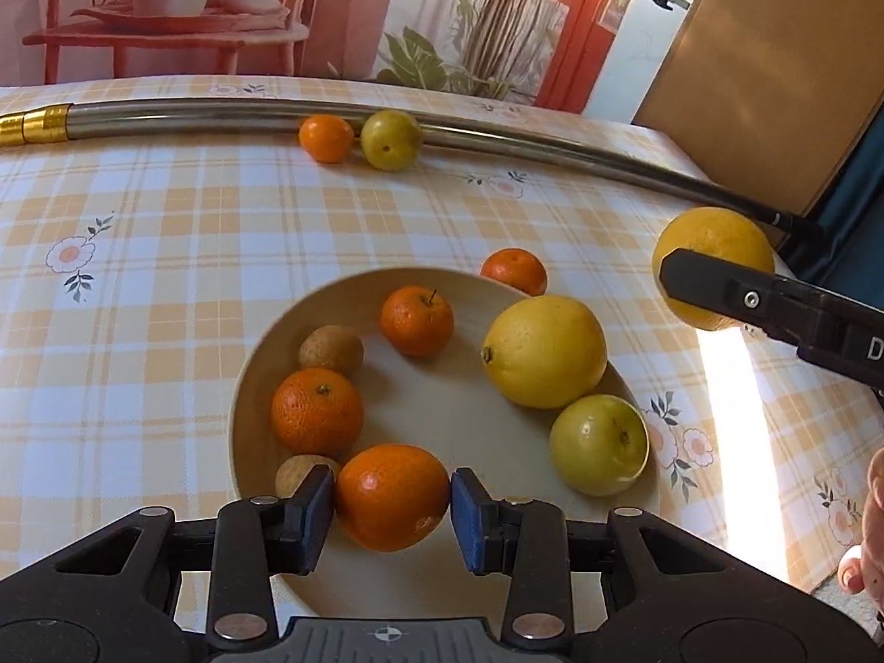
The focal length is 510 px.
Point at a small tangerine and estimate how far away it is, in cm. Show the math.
Pixel: (514, 272)
Edge pixels: (488, 257), (547, 281)
Size in pixels = √((547 − 488)² + (281 − 257)²) = 64 px
Real size ≈ 3.7 cm
Depth = focal length × real size / size in pixels = 510 × 3.7 / 64 = 29.5 cm
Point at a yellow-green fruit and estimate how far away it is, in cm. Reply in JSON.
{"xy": [390, 138], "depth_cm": 33.3}
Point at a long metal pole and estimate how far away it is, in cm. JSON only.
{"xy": [534, 145], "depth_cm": 40.7}
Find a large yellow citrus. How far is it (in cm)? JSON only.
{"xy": [544, 361], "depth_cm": 21.6}
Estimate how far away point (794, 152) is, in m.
0.510
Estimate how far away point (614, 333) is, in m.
0.310
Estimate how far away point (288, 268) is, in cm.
27.9
